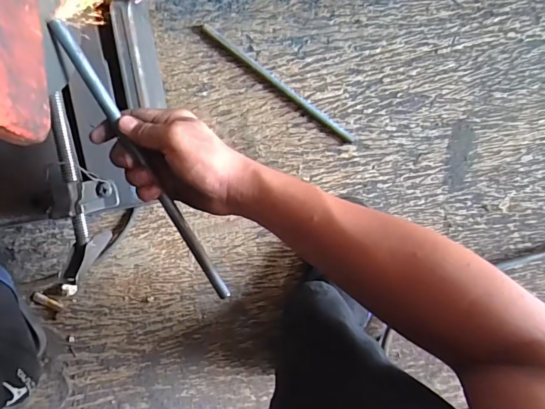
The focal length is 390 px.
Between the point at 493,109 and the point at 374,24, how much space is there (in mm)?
210

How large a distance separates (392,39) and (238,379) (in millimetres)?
530

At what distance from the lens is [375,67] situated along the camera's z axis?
54.1 centimetres

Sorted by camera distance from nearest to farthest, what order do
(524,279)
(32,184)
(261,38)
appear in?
(32,184) → (261,38) → (524,279)

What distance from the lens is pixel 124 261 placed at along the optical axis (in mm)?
536

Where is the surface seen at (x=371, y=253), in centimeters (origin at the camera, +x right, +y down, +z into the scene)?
(6.7, 3.3, 26.3)

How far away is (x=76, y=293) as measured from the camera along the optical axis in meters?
0.53

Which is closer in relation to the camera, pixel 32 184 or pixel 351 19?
pixel 32 184

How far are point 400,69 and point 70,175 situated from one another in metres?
0.44

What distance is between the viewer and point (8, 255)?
0.52m

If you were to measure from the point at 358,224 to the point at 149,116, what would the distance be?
19.3cm

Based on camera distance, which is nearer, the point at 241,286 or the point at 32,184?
the point at 32,184

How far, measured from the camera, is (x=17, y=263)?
0.52 meters

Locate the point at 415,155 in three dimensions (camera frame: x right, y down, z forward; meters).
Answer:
(0.205, -0.071, 0.559)

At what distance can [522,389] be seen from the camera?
8.04 inches

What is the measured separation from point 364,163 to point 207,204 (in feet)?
0.98

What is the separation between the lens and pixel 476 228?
57.6 cm

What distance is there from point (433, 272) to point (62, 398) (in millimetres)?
547

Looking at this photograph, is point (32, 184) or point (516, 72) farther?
point (516, 72)

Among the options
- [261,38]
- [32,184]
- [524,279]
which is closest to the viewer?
[32,184]

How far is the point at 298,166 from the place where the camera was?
546 mm

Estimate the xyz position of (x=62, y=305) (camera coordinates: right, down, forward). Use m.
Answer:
(-0.287, 0.137, 0.531)

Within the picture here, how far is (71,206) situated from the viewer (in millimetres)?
395
